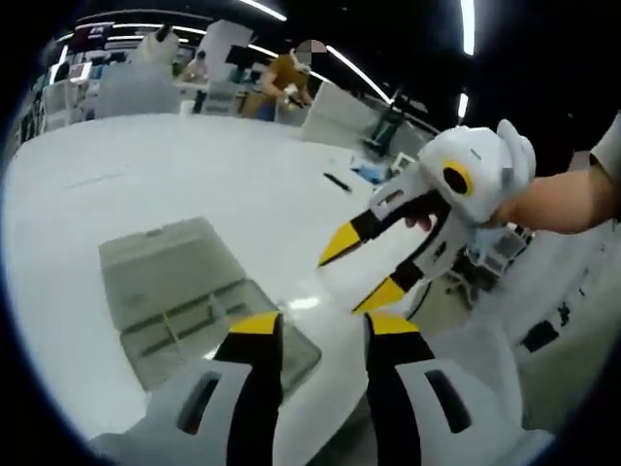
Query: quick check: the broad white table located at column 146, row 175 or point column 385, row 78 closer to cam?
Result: The broad white table located at column 146, row 175
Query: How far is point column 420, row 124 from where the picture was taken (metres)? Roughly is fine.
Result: 4.19 metres
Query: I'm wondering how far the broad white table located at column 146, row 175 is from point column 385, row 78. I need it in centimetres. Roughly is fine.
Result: 513 centimetres
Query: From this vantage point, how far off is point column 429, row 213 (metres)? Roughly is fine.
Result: 0.18 metres
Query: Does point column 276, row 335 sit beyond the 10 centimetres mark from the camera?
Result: No
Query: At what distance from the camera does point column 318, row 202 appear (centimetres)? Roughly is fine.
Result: 54 centimetres
